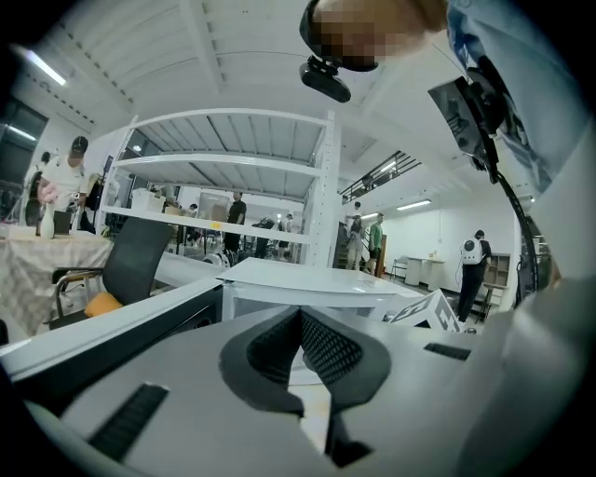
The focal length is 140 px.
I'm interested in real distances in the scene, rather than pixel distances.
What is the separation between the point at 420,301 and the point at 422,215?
4.824 meters

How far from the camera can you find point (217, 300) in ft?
0.587

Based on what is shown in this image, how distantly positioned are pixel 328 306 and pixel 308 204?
96.6 cm

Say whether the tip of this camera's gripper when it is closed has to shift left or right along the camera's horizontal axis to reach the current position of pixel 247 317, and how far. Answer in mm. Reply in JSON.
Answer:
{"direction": "left", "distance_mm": 42}

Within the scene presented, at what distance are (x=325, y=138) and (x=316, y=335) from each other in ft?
3.459

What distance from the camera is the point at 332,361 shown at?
0.215ft

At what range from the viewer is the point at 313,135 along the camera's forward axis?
976 mm

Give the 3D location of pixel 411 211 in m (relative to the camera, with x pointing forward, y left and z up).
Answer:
(3.713, -3.563, 0.841)

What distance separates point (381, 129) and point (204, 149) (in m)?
2.216

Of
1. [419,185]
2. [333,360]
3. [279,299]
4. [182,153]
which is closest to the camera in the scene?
[333,360]

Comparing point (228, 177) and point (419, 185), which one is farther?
point (419, 185)

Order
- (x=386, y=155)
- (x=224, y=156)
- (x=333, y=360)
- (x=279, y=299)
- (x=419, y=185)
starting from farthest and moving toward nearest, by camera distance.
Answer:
(x=386, y=155) > (x=419, y=185) > (x=224, y=156) > (x=279, y=299) > (x=333, y=360)

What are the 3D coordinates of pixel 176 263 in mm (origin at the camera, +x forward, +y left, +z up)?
(983, 1055, -214)

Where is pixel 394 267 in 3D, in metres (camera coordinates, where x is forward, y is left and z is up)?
(3.967, -3.086, -0.948)

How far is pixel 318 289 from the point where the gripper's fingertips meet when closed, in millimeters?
133

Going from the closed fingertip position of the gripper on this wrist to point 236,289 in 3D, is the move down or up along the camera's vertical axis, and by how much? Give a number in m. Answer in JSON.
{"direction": "down", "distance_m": 0.032}

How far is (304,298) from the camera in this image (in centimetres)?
23.1

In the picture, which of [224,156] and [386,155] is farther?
[386,155]

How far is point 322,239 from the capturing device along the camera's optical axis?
1.239 m

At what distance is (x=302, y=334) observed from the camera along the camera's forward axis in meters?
0.097

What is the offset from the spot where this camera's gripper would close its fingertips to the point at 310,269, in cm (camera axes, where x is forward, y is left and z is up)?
(32.0, -3.0, -4.4)

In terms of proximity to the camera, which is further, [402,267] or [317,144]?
[402,267]

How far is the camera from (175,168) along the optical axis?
32.50 inches

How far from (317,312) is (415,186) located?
4.488 m

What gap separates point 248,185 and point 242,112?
618 mm

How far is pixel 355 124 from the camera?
1406 millimetres

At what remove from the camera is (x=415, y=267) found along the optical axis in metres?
3.082
